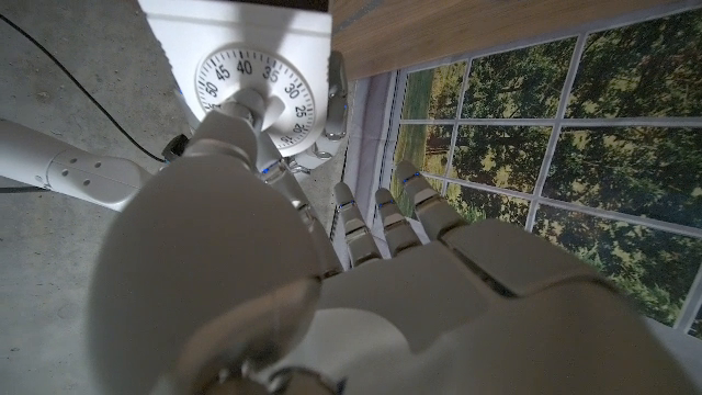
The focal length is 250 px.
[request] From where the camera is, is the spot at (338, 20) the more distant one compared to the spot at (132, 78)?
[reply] nope
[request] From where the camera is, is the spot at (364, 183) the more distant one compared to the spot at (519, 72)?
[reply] yep
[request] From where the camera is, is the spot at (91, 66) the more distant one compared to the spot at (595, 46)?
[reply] yep
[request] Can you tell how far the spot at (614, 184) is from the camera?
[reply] The spot at (614, 184) sits about 37.9 cm away.
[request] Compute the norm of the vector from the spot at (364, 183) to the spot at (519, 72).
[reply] Estimated: 52.2 cm.
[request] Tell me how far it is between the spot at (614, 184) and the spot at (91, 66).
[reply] Close to 115.4 cm.
